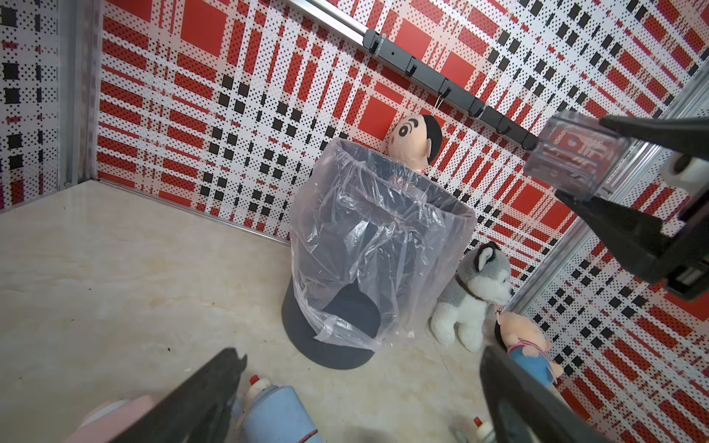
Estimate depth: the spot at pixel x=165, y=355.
30.7 centimetres
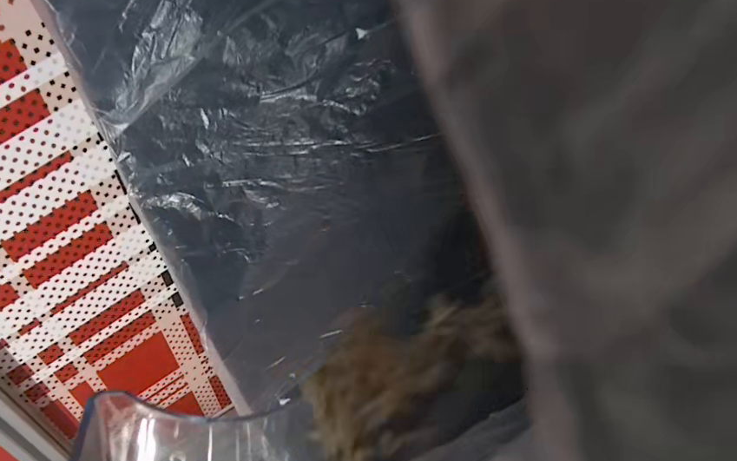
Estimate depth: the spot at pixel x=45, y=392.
46.7 centimetres
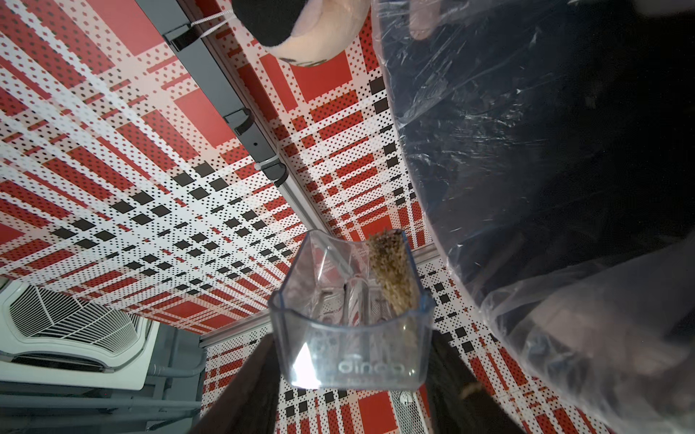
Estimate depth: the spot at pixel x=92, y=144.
29.9 centimetres
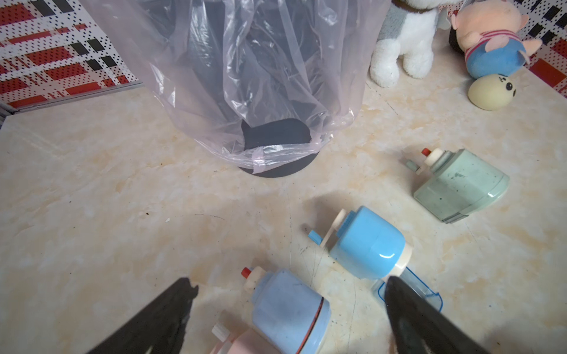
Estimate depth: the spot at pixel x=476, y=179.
23.7 centimetres
